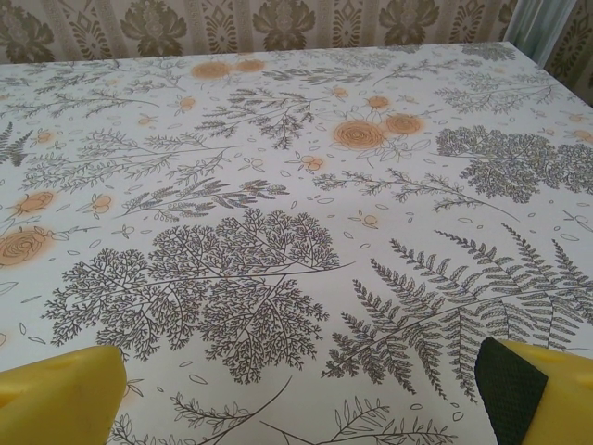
(1) Is the point at [494, 24] nearer to the camera than the point at [18, 180], or the other way round?
[a] the point at [18, 180]
[b] the point at [494, 24]
Solution: a
(2) From the camera's point of view, is the point at [211, 427] or the point at [208, 222] farther away?
[a] the point at [211, 427]
[b] the point at [208, 222]
Solution: b
(3) How far from the camera would you say the point at [522, 224] is?
[a] 45 centimetres
[b] 22 centimetres
Solution: b
